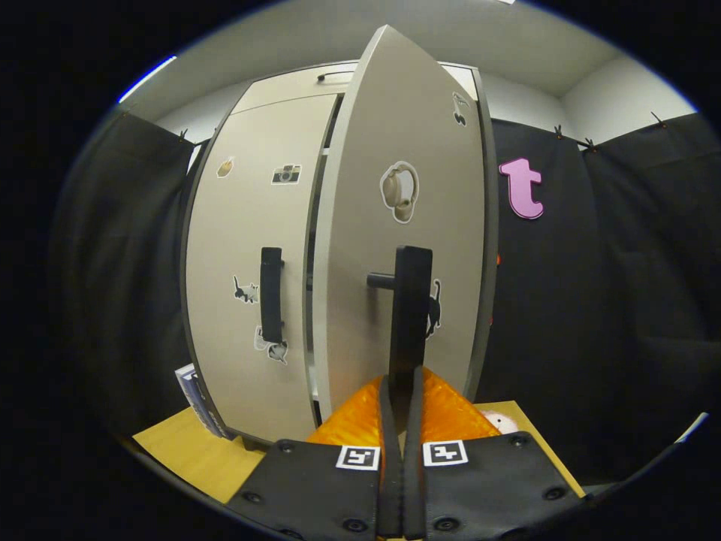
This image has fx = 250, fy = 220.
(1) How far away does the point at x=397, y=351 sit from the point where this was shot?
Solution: 4.9 inches
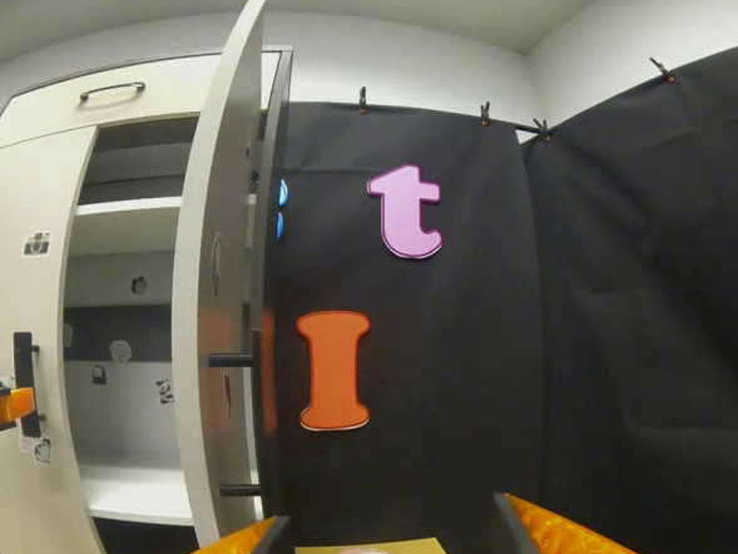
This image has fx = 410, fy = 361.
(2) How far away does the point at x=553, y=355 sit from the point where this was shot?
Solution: 37.8 inches
